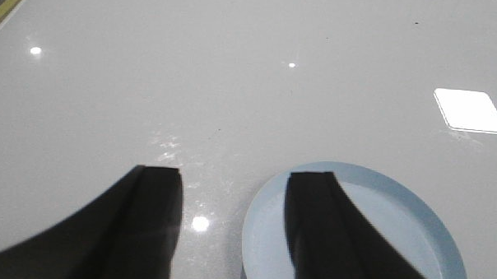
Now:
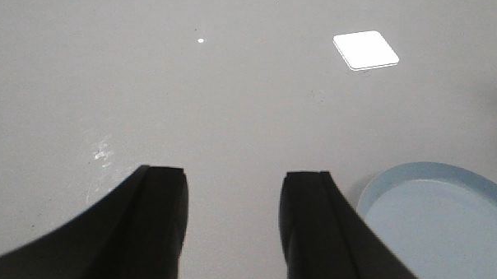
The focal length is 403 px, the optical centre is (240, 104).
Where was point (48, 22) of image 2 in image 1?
[188, 3]
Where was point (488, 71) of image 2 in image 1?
out of view
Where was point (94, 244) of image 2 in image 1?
on the gripper
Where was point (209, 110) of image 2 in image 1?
[330, 116]
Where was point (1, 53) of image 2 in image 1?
[143, 21]
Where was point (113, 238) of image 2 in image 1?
on the gripper
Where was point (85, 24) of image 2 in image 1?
[220, 11]
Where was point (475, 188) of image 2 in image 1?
out of view
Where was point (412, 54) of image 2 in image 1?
out of view
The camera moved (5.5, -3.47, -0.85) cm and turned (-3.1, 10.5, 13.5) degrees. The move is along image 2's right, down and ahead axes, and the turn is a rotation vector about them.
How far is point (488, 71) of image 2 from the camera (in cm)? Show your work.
Match in image 1: out of view, so can't triangulate
Estimated depth ≈ 57.1 cm
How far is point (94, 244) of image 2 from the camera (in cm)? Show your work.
Match in image 1: it moves with the camera, so can't triangulate
Estimated depth ≈ 7.7 cm
